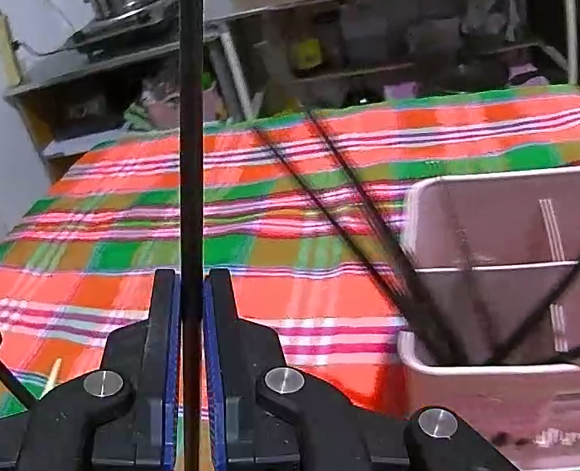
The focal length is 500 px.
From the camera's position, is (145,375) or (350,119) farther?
(350,119)

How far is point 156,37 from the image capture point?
1286 mm

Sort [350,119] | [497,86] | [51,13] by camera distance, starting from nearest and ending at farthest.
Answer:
[350,119]
[497,86]
[51,13]

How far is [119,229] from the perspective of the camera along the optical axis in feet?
1.703

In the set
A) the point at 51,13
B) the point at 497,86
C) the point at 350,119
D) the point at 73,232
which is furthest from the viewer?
the point at 51,13

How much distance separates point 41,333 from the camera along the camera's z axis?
40.9 centimetres

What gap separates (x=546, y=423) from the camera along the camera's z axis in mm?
210

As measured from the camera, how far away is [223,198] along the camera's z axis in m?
0.527

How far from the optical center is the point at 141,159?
66.5 cm

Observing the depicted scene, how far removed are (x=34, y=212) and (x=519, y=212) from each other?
1.911 ft

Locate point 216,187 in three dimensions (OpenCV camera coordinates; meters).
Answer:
(-0.084, -0.055, 0.559)

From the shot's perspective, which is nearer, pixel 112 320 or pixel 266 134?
pixel 112 320

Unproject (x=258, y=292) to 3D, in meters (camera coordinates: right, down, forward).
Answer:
(-0.025, 0.047, 0.406)

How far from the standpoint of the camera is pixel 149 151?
0.680 m

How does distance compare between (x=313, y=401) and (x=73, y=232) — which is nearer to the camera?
(x=313, y=401)

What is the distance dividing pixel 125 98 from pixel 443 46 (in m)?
1.055

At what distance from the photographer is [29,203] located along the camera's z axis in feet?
4.891

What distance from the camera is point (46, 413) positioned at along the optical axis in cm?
6.8

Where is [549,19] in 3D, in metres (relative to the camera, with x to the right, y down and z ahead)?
(0.885, -0.643, 1.347)

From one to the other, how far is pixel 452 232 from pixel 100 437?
0.227m

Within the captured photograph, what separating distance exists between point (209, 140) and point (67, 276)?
0.286 meters

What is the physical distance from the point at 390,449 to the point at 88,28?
1511mm

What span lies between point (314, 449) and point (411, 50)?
5.329 feet
